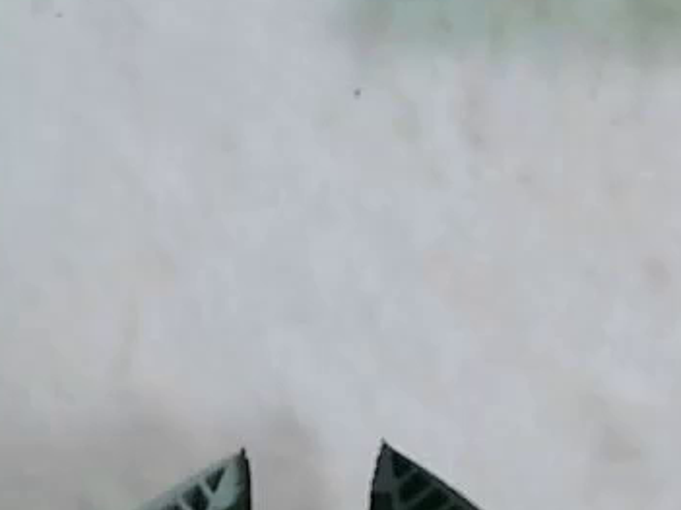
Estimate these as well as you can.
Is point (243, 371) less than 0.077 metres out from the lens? No
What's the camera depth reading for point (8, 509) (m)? 0.161 metres
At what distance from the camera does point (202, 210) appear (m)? 0.168 metres
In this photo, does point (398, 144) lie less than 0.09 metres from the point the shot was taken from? No
